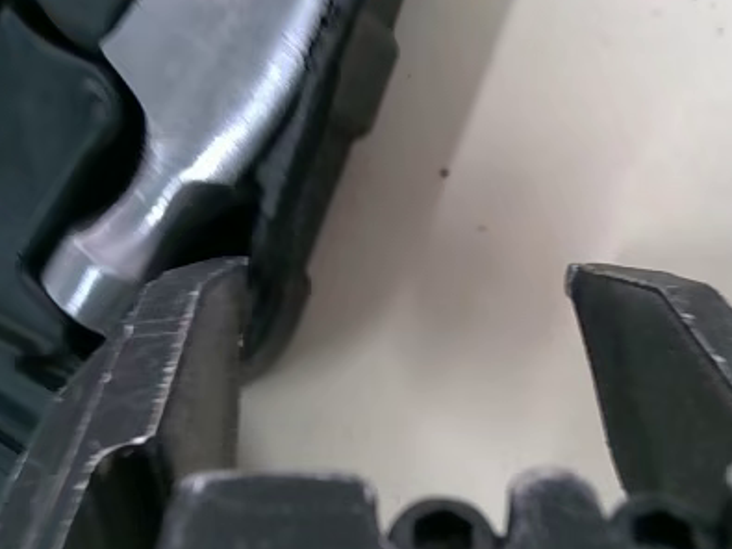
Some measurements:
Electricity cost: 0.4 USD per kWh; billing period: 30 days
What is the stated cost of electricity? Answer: 0.4 USD per kWh
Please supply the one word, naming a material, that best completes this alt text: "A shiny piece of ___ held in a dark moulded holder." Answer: Metal
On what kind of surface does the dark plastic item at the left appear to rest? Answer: It appears to rest on a plain, pale, flat surface with a few small specks.
What's the depth to the steel-headed hammer at 214,99? (in cm) Answer in a sentence. Answer: Seen from the camera, the steel-headed hammer at 214,99 lies at a depth of 11.6 centimeters.
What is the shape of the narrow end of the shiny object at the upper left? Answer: Rounded and roughly cylindrical
